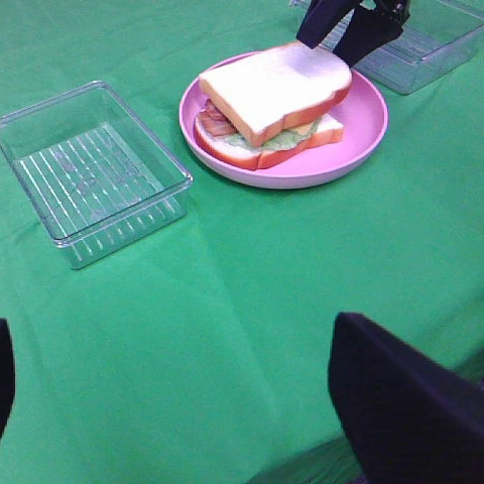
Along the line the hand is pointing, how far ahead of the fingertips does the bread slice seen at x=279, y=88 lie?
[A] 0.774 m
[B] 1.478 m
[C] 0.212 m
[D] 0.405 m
[D] 0.405 m

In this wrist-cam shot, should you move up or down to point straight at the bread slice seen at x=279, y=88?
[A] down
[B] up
[B] up

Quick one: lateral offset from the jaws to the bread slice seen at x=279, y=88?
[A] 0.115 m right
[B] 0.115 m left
[A] 0.115 m right

